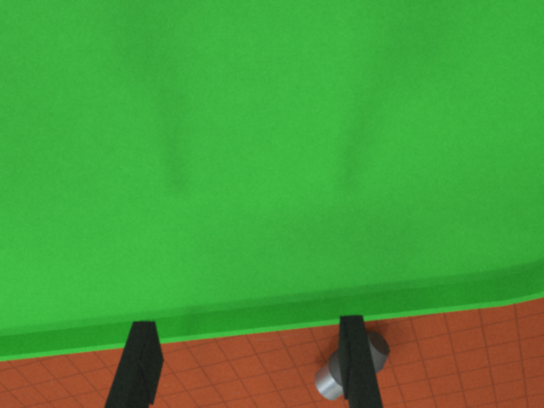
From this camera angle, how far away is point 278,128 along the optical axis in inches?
5.89

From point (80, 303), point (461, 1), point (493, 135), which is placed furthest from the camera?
point (80, 303)

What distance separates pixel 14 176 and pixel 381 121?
12.2 cm

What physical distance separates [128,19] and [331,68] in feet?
0.192

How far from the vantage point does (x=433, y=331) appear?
0.664 feet

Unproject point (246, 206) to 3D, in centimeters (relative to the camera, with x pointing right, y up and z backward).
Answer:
(-0.9, -0.1, -16.6)

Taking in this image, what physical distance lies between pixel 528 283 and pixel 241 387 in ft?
0.433

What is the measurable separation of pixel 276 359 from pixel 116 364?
0.239ft

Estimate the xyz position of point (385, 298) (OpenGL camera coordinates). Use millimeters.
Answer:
(43, -36, -183)

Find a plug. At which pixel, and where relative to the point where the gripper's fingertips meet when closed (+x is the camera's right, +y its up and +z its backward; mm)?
(331, 370), offset (31, -33, -70)

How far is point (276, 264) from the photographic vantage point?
0.590 feet

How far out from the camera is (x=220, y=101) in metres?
0.145

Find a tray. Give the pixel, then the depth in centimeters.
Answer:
(263, 165), 15.7 centimeters

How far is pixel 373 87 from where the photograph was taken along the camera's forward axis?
0.142 meters

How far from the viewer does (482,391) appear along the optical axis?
223mm

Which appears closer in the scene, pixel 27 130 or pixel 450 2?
pixel 450 2

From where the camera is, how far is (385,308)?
0.179 m

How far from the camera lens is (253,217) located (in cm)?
16.8

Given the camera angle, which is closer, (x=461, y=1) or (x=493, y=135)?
(x=461, y=1)
